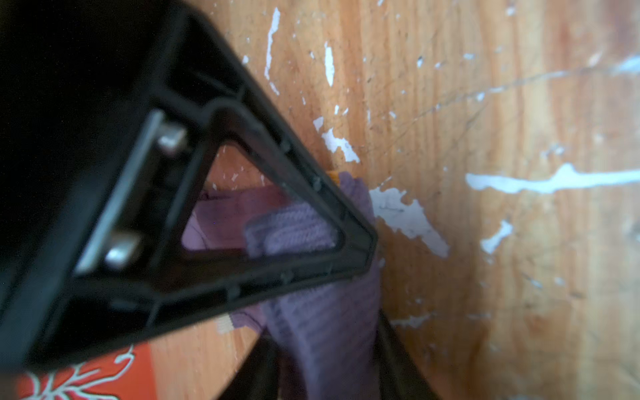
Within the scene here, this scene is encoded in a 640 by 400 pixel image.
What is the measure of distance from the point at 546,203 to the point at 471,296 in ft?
0.111

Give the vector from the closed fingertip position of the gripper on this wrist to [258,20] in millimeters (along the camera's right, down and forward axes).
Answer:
(-37, -141, 31)

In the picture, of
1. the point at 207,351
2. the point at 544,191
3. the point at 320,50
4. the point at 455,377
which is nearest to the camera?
the point at 544,191

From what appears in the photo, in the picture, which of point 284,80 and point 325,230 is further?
point 284,80

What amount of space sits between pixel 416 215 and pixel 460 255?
0.018 meters

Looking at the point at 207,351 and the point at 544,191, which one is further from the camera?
the point at 207,351

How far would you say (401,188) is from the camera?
0.273 ft

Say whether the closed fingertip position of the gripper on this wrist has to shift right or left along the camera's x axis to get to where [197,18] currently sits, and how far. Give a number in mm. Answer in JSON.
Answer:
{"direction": "left", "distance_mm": 23}

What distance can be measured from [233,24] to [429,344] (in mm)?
189

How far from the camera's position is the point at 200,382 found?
0.928 ft

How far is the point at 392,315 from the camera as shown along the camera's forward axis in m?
0.092

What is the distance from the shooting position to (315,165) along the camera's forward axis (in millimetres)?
66

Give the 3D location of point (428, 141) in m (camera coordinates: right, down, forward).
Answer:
(0.035, -0.016, 0.075)

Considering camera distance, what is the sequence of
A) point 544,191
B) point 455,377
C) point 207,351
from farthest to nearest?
point 207,351 → point 455,377 → point 544,191

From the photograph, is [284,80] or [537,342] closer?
[537,342]

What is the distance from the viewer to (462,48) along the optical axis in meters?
0.066

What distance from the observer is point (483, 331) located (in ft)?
0.234

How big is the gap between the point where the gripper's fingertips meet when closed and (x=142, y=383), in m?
0.683

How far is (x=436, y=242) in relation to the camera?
78 millimetres

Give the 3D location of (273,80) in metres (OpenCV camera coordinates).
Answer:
(-0.029, -0.057, 0.123)

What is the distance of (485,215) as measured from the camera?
0.221ft

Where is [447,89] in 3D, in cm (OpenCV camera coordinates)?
(3.8, -3.0, 7.0)

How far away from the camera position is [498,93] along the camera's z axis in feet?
0.203

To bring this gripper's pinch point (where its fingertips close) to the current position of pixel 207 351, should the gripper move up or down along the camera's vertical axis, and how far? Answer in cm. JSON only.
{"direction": "down", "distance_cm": 11.5}

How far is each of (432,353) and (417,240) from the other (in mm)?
40

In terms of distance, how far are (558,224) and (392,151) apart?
0.160ft
